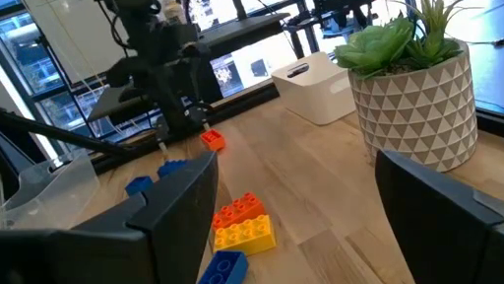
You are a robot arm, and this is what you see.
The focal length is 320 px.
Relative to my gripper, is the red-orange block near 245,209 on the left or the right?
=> left
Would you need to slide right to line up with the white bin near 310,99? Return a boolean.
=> true
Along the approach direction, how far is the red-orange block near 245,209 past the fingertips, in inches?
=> 8.7
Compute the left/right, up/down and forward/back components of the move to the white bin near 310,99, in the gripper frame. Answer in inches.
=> right: 2.3, down: 4.8 and forward: 16.7
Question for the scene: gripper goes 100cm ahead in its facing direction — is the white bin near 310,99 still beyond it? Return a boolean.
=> false
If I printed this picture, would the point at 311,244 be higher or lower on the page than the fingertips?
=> lower
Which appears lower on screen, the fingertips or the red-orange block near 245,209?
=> the red-orange block near 245,209
